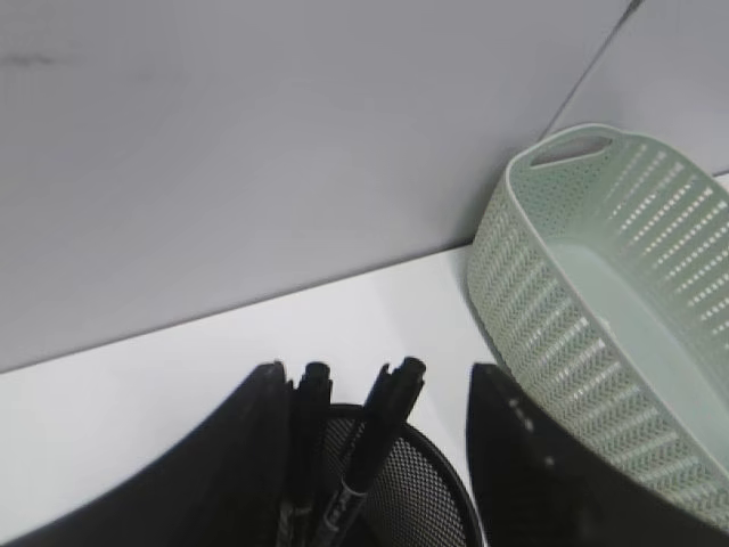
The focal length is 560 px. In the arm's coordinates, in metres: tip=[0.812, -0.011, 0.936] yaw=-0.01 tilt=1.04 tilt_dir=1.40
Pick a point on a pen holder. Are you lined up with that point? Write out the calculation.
Pen holder: at (418, 506)
Where the gripper would land if it went straight down: (313, 488)
Gap right in the image ≈ 0.035 m
Gap up in the image ≈ -0.002 m
Image right, in the arm's axes = (cos(yaw), sin(yaw)) = (cos(-0.01), sin(-0.01)) = (1.000, -0.010)
Image up, in the arm's axes = (-sin(yaw), cos(yaw)) = (0.010, 1.000)
Move = gap right * image right + gap up * image up = 0.035 * (1.000, -0.010) + (-0.002) * (0.010, 1.000) = (0.035, -0.002) m
Target = tip + move = (0.812, -0.011) + (0.035, -0.002) = (0.847, -0.013) m
Distance to move = sqrt(0.035^2 + (-0.002)^2) = 0.035 m
Lined up (within 0.02 m)? 0.035 >= 0.02, so no
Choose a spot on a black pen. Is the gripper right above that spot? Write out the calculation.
Black pen: at (393, 396)
Where the gripper would land if it went straight down: (313, 488)
Gap right in the image ≈ 0.017 m
Gap up in the image ≈ 0.020 m
Image right, in the arm's axes = (cos(yaw), sin(yaw)) = (cos(-0.01), sin(-0.01)) = (1.000, -0.010)
Image up, in the arm's axes = (-sin(yaw), cos(yaw)) = (0.010, 1.000)
Move = gap right * image right + gap up * image up = 0.017 * (1.000, -0.010) + 0.020 * (0.010, 1.000) = (0.017, 0.020) m
Target = tip + move = (0.812, -0.011) + (0.017, 0.020) = (0.829, 0.009) m
Distance to move = sqrt(0.017^2 + 0.020^2) = 0.026 m
Lined up (within 0.02 m)? 0.026 >= 0.02, so no
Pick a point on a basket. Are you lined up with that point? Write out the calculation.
Basket: at (598, 264)
Where the gripper would land if it went straight down: (313, 488)
Gap right in the image ≈ 0.208 m
Gap up in the image ≈ 0.187 m
Image right, in the arm's axes = (cos(yaw), sin(yaw)) = (cos(-0.01), sin(-0.01)) = (1.000, -0.010)
Image up, in the arm's axes = (-sin(yaw), cos(yaw)) = (0.010, 1.000)
Move = gap right * image right + gap up * image up = 0.208 * (1.000, -0.010) + 0.187 * (0.010, 1.000) = (0.210, 0.185) m
Target = tip + move = (0.812, -0.011) + (0.210, 0.185) = (1.022, 0.174) m
Distance to move = sqrt(0.210^2 + 0.185^2) = 0.280 m
Lined up (within 0.02 m)? 0.280 >= 0.02, so no
